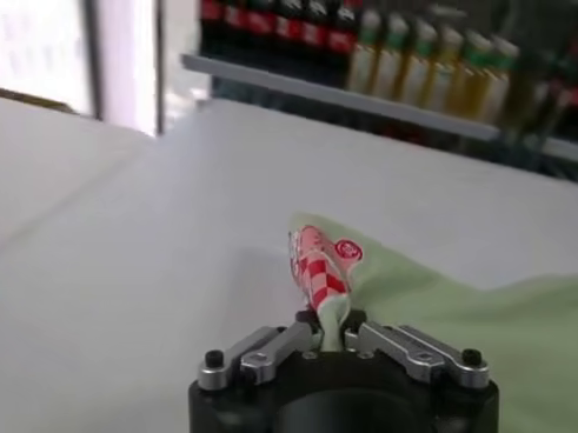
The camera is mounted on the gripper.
Query: From this vantage point, how far off is the spot at pixel <71, 208>?
[A] 64.6 centimetres
[B] 31.8 centimetres
Result: [B]
Query: From this vantage point, how far off is the spot at pixel <284, 61>?
[A] 107.7 centimetres
[B] 50.7 centimetres
Result: [A]
Query: From this vantage point, how far off is the spot at pixel <45, 248>?
[A] 27.5 centimetres
[B] 52.9 centimetres
[C] 101.6 centimetres
[D] 195.2 centimetres
Result: [A]
Query: From this vantage point, how far off is the spot at pixel <80, 79>?
[A] 123.9 centimetres
[B] 186.6 centimetres
[C] 82.3 centimetres
Result: [B]
Query: From this vantage point, how far off is the spot at pixel <292, 145>?
[A] 49.5 centimetres
[B] 105.8 centimetres
Result: [A]
